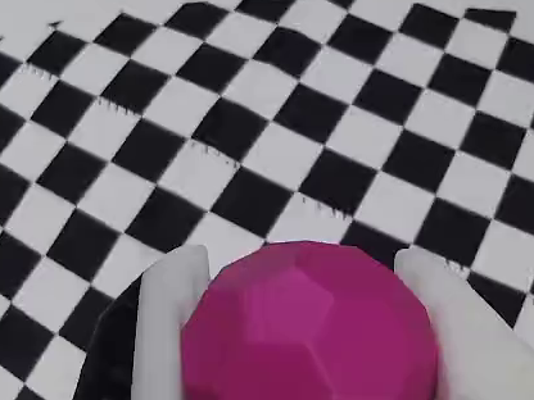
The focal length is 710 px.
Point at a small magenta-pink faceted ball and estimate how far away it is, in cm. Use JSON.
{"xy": [310, 345], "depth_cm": 7.5}
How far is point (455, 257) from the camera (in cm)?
21.2
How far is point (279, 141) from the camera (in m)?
0.234
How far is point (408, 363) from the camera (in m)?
0.080
